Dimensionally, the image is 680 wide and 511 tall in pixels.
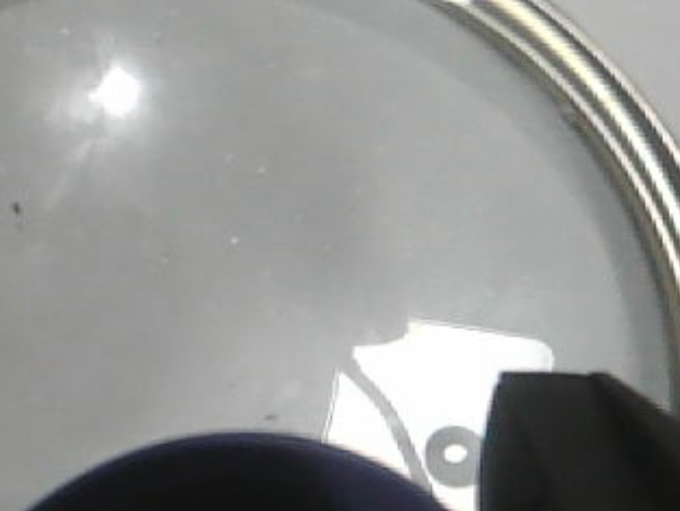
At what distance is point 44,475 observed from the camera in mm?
147

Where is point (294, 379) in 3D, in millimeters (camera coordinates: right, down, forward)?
(-7, 18, 155)

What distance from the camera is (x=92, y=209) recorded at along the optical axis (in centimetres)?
14.1

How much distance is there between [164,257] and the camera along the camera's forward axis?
0.146 m

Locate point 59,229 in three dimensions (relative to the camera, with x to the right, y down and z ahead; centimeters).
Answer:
(-3.8, -0.3, 14.1)

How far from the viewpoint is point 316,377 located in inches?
6.12

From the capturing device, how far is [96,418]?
14.7 centimetres

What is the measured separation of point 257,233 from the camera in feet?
0.487

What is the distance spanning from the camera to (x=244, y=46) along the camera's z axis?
0.142m

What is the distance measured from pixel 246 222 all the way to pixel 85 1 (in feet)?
0.122

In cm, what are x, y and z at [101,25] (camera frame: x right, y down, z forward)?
(-3.1, -3.0, 13.6)

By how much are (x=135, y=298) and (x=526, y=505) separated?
65 millimetres

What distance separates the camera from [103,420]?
14.8cm

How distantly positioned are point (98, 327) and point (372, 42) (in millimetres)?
54

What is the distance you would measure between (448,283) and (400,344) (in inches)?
0.44

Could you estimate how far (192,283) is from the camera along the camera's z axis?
0.484 feet

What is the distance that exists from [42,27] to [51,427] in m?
0.055

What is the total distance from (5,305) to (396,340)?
5.6 cm
